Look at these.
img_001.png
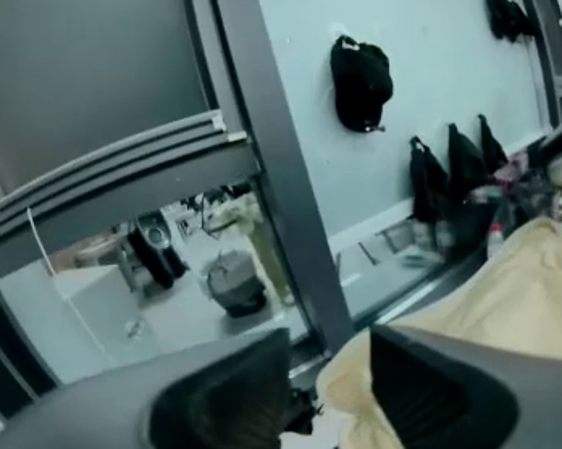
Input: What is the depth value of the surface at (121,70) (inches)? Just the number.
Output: 15.7
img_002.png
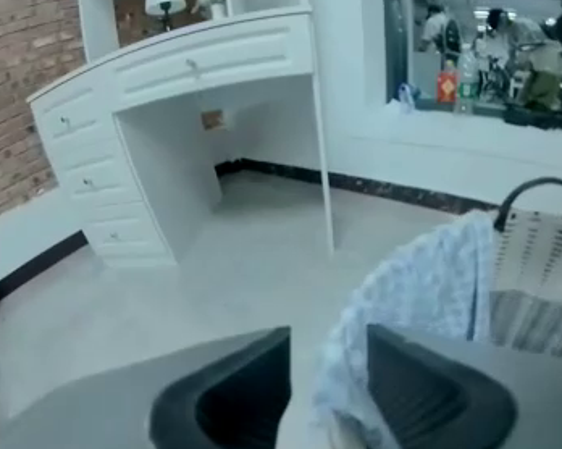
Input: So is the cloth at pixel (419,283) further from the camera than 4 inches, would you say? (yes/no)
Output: yes
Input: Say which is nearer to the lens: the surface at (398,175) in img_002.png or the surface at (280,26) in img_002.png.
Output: surface at (280,26) in img_002.png
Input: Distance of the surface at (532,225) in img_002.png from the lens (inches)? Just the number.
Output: 8.2
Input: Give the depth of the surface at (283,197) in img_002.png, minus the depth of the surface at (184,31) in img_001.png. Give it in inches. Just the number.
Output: 33.6
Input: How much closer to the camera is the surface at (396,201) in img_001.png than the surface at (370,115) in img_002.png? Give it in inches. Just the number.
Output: 12.7
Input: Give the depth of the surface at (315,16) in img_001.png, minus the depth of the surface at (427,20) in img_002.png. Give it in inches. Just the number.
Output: -15.5
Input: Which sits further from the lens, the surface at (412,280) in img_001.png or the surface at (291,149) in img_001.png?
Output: surface at (412,280) in img_001.png
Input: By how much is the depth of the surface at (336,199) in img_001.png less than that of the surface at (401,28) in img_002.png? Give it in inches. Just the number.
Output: 12.5
